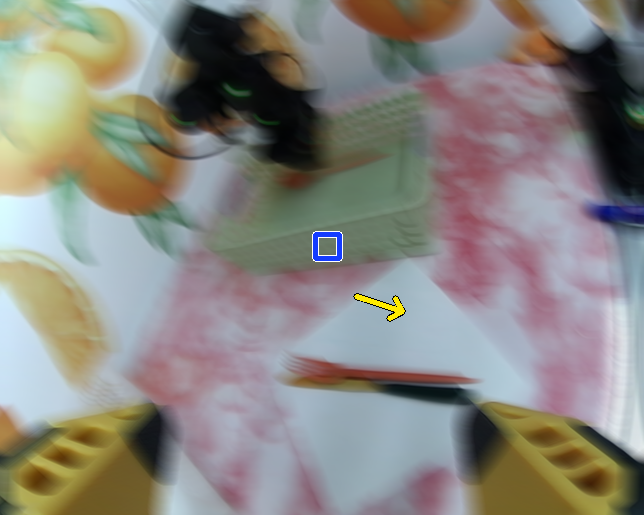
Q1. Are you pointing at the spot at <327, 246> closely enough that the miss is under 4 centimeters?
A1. no

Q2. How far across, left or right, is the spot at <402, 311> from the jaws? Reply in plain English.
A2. It's 10.0 centimeters right.

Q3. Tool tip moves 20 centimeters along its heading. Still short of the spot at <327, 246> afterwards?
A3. yes

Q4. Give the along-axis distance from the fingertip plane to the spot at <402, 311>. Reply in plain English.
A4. 19.6 centimeters in the pointing direction.

